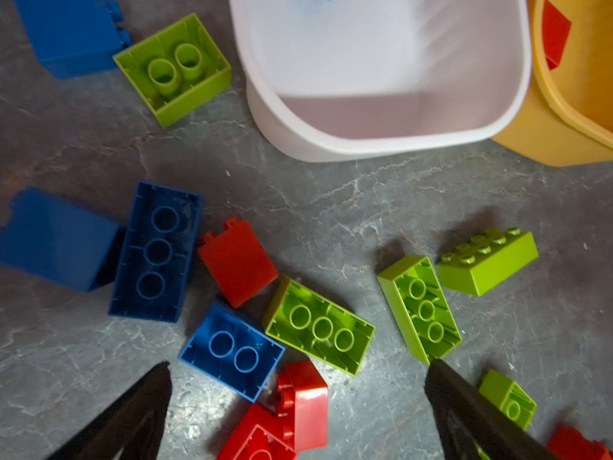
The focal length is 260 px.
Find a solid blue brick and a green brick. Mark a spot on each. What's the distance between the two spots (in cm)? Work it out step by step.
Solid blue brick: pixel (234, 353), depth ≈ 14.5 cm
Green brick: pixel (410, 285), depth ≈ 17.4 cm
Offset across the image ≈ 11.5 cm
Depth offset = 17.4 − 14.5 = 2.9 cm
Distance = √(offset across the image² + depth offset²) = √(11.5² + 2.9²) = 11.9 cm
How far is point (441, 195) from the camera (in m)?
0.209
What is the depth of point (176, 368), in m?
0.153
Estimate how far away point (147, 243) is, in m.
0.132
